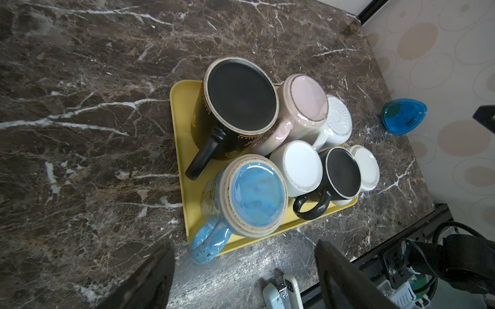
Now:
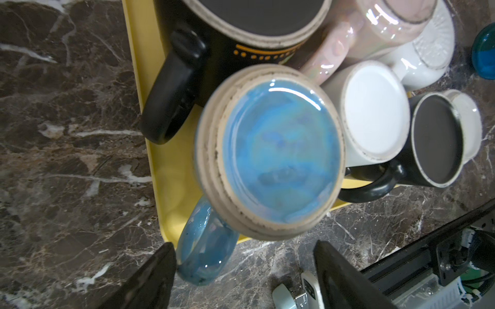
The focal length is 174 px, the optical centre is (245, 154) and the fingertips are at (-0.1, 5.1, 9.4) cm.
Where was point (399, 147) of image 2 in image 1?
[319, 182]
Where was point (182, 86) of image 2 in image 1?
[213, 150]
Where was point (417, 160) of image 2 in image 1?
[333, 186]
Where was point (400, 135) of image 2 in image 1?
[318, 175]
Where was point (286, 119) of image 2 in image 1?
[258, 179]
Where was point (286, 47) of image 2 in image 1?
[259, 134]
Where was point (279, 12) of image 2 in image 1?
[256, 120]
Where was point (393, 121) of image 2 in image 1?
[313, 169]
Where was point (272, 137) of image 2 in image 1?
[252, 185]
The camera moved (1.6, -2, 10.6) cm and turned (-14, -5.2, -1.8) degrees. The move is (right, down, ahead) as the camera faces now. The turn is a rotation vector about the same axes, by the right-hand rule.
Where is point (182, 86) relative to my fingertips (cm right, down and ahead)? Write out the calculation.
Match in image 1: (213, 150)
Lens distortion: small
Without the rotation = (213, 150) rotated by (14, 5.2, 1.8) degrees = (229, 106)
Disparity in x = 229 - 182 = 47 px
Pixels from centre = 229 - 245 = -16 px
Depth = (focal length * move right - pixels from centre * move ahead) / disparity = (174 * 1.6 - (-16) * 10.6) / 47 = (278.4 - (-169.6)) / 47 = 448 / 47 = 9.5 cm
Right of the camera: about -3.4 cm
Down from the camera: about -3.5 cm
From the fingertips = (right, down, depth) - fingertips = (-3.4, -3.5, 9.5) - (-0.1, 5.1, 9.4) = (-3.3, -8.6, 0.1) cm
Is that point where the fingertips would close? no
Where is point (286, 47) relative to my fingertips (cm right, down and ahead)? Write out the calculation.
Match in image 1: (259, 134)
Lens distortion: small, but non-square pixels can throw off triangulation
Estimated depth: about 9.2 cm
Right of the camera: about 2.1 cm
Down from the camera: about -5.3 cm
From the fingertips = (right, down, depth) - fingertips = (2.1, -5.3, 9.2) - (-0.1, 5.1, 9.4) = (2.2, -10.4, -0.2) cm
Is that point where the fingertips would close? no
